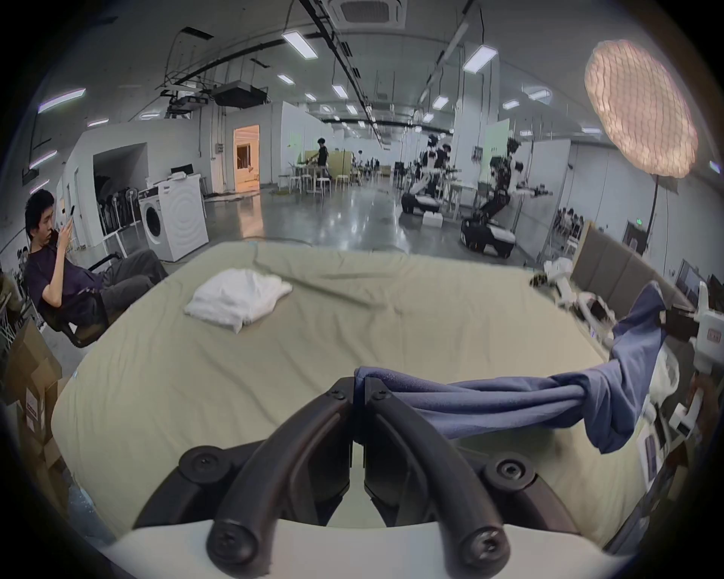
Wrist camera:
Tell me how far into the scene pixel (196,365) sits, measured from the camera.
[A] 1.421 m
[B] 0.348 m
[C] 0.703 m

B

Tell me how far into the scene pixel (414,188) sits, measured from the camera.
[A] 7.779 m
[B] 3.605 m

B

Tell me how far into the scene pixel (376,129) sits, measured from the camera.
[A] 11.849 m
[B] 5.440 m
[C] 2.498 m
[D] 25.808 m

B

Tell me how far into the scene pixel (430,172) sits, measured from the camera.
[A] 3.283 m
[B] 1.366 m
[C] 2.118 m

A

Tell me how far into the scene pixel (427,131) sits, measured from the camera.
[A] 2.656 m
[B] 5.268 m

B

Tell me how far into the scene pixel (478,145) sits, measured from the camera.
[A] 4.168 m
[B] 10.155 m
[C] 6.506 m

A

